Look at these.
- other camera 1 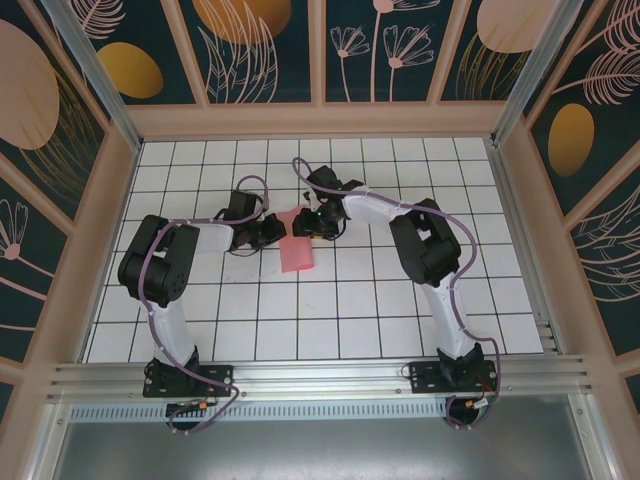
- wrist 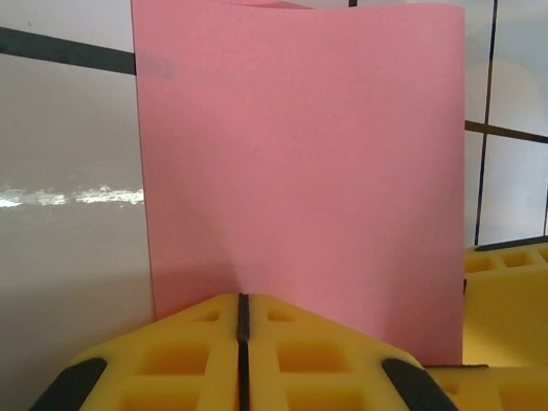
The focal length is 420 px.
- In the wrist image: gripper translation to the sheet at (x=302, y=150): 1.5 cm to the right / 2.9 cm up / 2.6 cm forward
